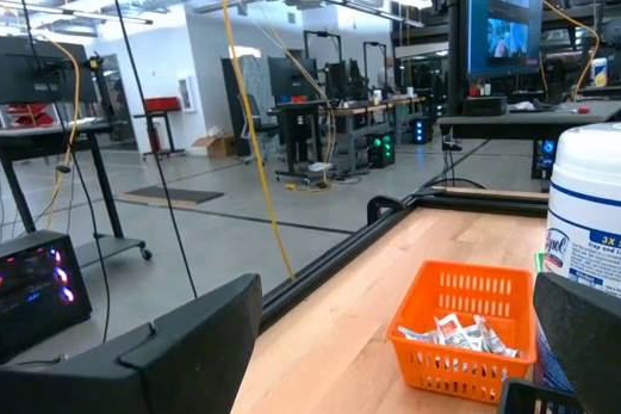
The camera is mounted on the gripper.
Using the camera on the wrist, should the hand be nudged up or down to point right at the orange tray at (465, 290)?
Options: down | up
down
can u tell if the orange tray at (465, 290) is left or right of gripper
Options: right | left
right
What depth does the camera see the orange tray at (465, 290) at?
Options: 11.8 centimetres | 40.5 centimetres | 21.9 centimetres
40.5 centimetres
